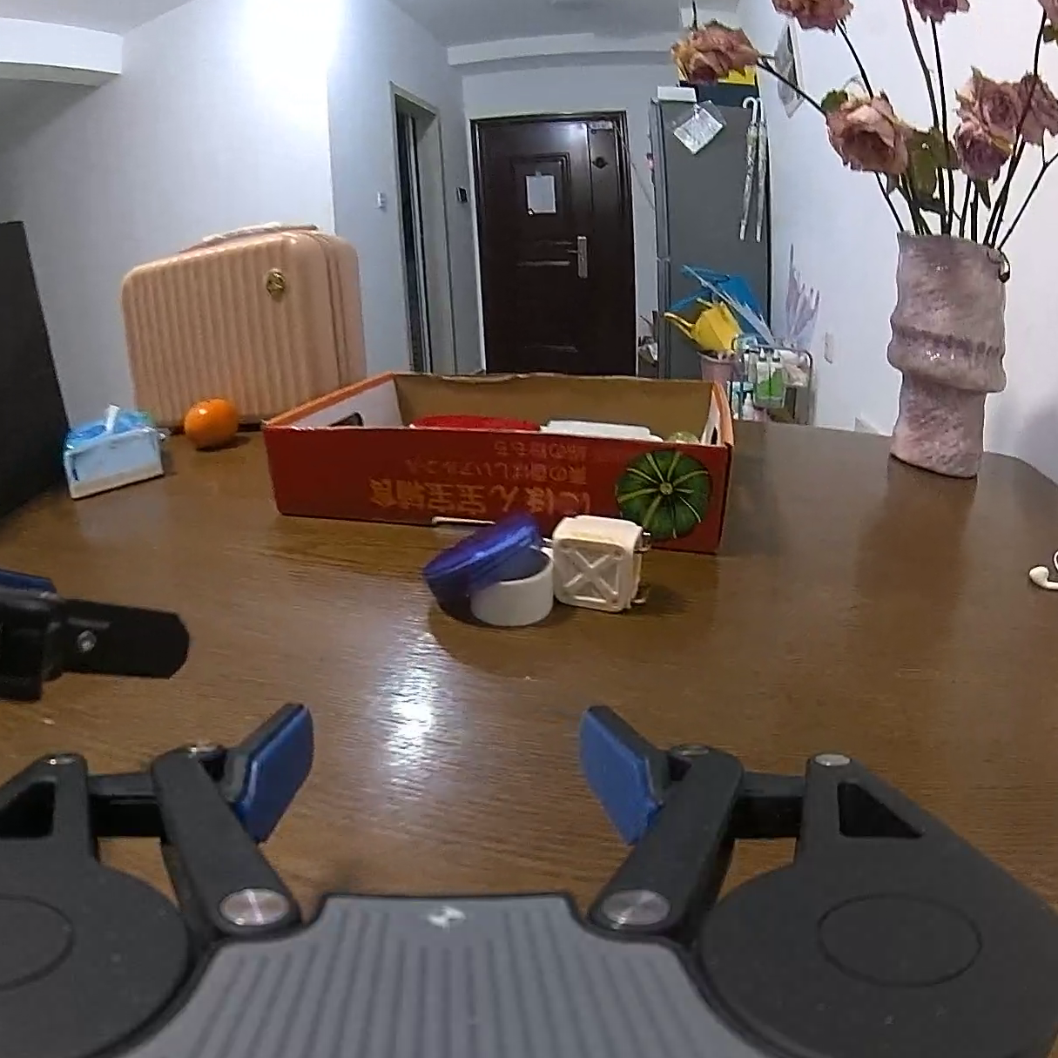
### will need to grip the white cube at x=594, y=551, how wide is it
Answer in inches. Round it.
Something like 2 inches.

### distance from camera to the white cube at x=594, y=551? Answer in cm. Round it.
Maybe 32 centimetres.

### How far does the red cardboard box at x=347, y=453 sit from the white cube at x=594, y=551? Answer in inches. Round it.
Just about 8 inches.

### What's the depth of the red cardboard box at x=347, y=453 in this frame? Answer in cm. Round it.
Maybe 44 centimetres.

